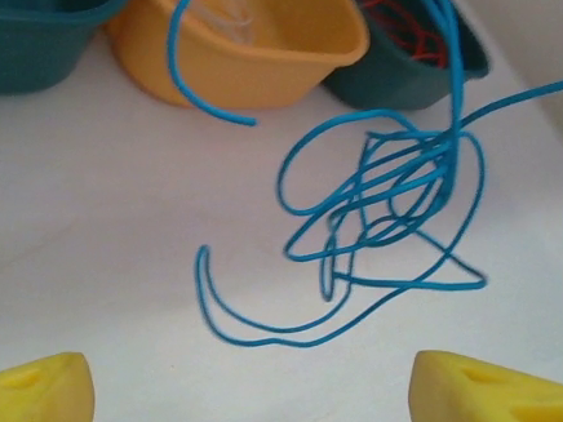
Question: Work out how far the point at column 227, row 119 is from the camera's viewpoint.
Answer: about 30.5cm

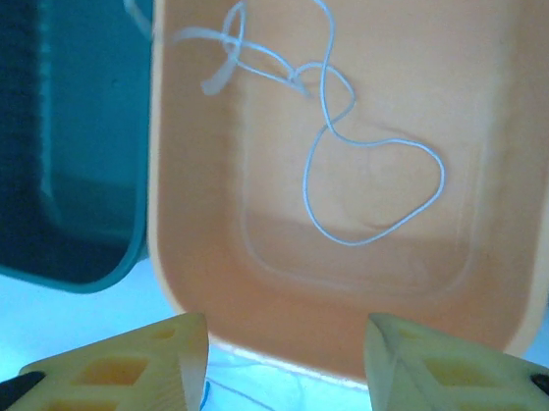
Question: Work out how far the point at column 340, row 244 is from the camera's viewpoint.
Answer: about 21.3cm

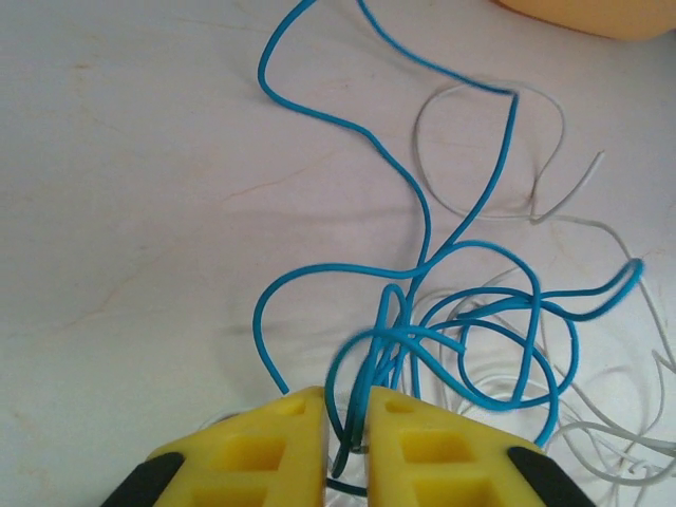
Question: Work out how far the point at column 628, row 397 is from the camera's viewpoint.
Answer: about 17.9cm

